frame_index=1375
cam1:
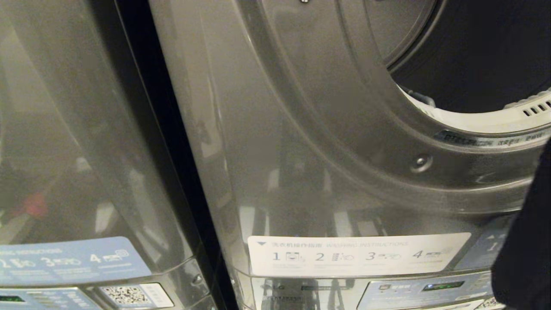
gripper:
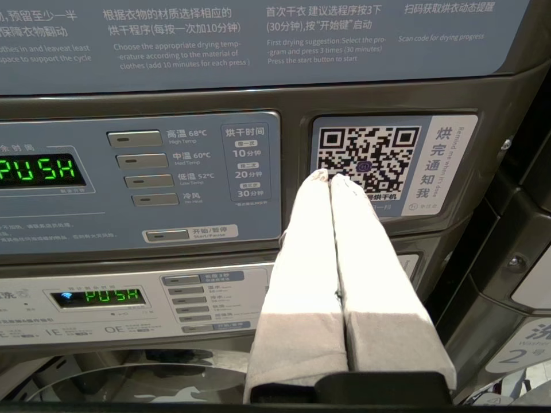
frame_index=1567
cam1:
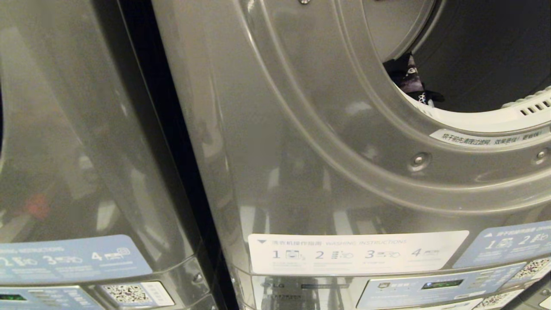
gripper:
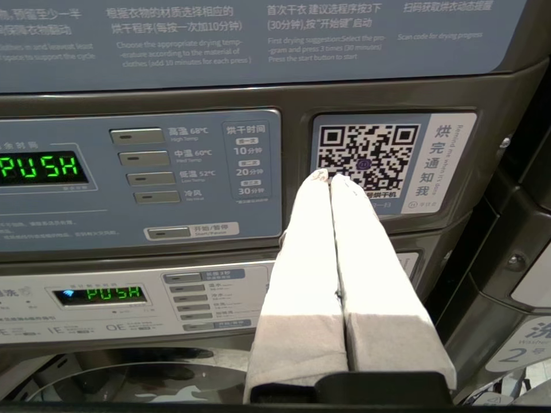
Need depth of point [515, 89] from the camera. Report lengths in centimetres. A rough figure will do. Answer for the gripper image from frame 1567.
From the lens, point [515, 89] is about 21 cm away.

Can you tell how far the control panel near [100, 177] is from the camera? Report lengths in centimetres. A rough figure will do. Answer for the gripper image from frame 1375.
Looking through the camera, the control panel near [100, 177] is about 22 cm away.

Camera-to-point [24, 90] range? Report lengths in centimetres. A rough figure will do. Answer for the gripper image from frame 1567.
The distance from the camera to point [24, 90] is 19 cm.

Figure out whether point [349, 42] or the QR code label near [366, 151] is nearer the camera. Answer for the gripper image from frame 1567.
Of the QR code label near [366, 151] and point [349, 42], the camera is closer to point [349, 42].

